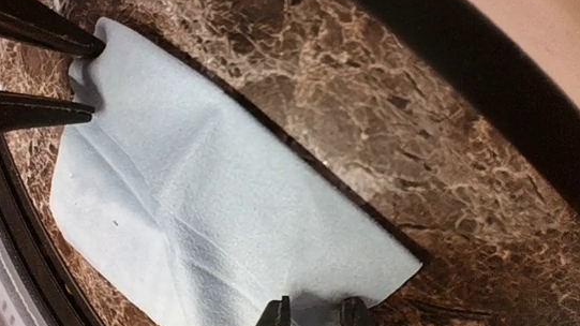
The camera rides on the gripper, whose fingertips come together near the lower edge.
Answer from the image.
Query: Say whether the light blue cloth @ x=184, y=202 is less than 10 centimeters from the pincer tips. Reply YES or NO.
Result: YES.
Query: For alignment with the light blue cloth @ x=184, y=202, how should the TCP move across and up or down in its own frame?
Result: Left 4.0 centimeters and up 2.1 centimeters.
